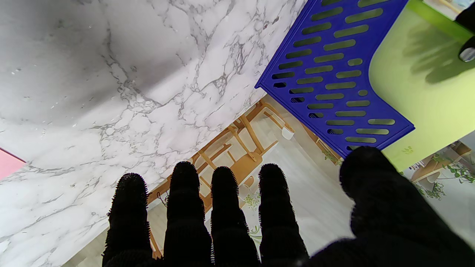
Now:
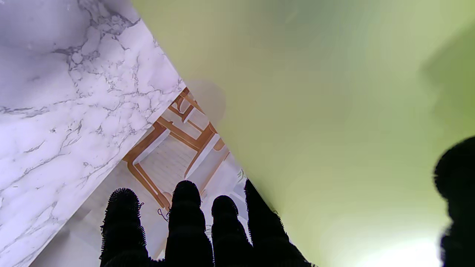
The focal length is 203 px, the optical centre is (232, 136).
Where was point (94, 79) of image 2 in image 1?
[120, 145]
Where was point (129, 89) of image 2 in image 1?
[149, 151]
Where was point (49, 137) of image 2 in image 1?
[67, 190]
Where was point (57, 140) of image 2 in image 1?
[74, 193]
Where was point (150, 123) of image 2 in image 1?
[163, 177]
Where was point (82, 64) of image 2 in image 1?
[113, 135]
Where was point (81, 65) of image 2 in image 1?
[112, 136]
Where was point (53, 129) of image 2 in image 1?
[73, 185]
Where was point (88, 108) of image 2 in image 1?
[108, 167]
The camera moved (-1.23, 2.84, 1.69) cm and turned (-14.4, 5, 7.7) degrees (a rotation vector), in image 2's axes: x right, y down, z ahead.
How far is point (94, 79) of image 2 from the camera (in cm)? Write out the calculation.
Match in image 1: (120, 145)
Lens distortion: small
Corrected for the turn = (120, 145) rotated by (14.4, -5, -7.7) degrees = (93, 110)
Shift in y = 110 - 79 = 31 px
Pixels from centre = 110 - 136 = -26 px
Depth = (focal length * move down - pixels from centre * move ahead) / shift = (203 * 2.84 - (-26) * 1.69) / 31 = (576.52 - (-43.94)) / 31 = 620.46 / 31 = 20.0 cm
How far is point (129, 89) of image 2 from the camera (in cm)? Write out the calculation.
Match in image 1: (149, 151)
Lens distortion: small
Corrected for the turn = (149, 151) rotated by (14.4, -5, -7.7) degrees = (126, 112)
Shift in y = 112 - 89 = 23 px
Pixels from centre = 112 - 136 = -24 px
Depth = (focal length * move down - pixels from centre * move ahead) / shift = (203 * 2.84 - (-24) * 1.69) / 23 = (576.52 - (-40.56)) / 23 = 617.08 / 23 = 26.8 cm
